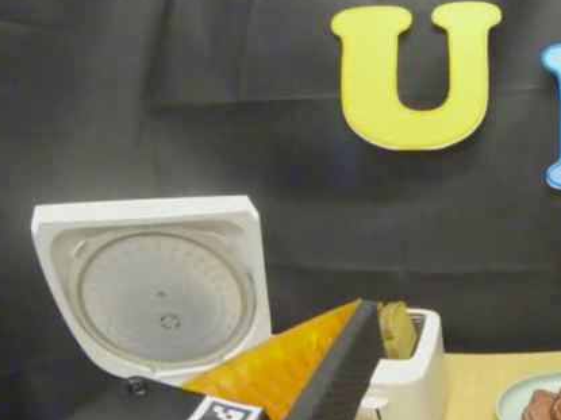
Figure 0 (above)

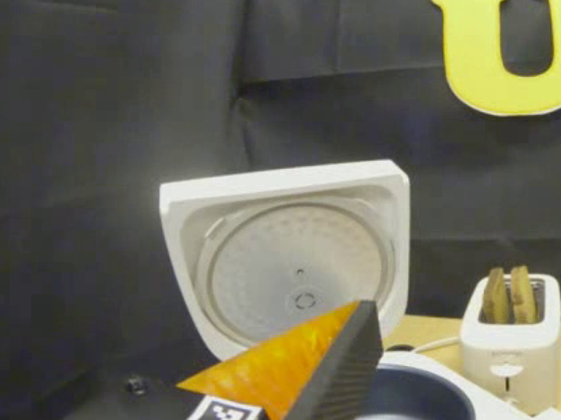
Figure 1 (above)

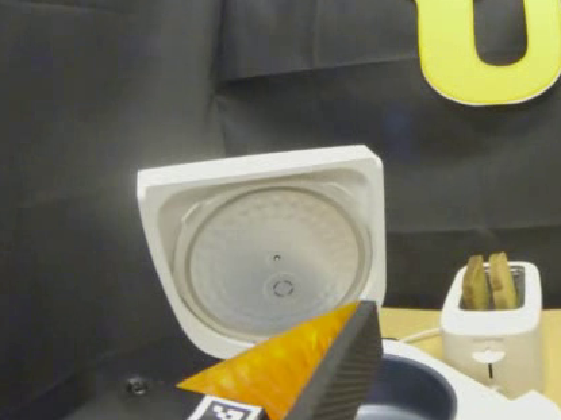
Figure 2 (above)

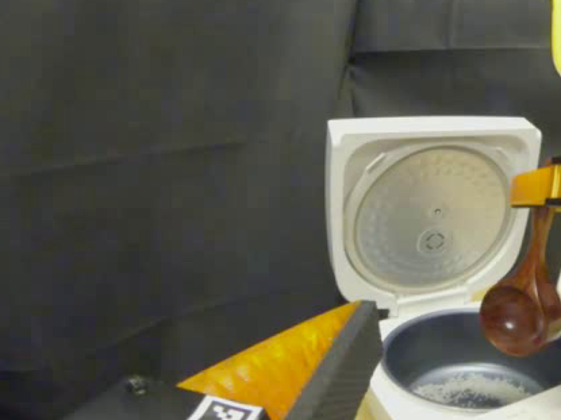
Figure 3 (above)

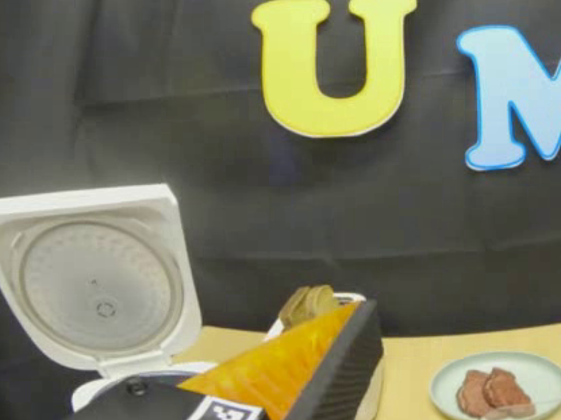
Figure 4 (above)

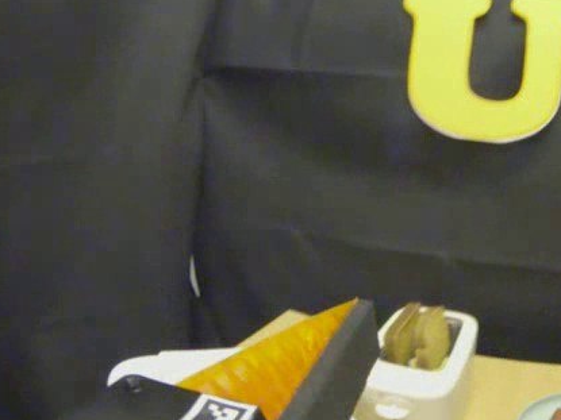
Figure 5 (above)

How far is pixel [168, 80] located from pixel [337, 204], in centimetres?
40.1 cm

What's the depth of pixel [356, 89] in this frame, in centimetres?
65.1 cm

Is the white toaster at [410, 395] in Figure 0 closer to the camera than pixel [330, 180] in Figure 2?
no

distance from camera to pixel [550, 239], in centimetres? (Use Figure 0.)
70.7 cm

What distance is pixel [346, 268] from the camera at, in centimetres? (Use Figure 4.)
92.7 cm

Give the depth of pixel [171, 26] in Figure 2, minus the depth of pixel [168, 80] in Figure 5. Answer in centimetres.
17.3 cm

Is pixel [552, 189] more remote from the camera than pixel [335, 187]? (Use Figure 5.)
no

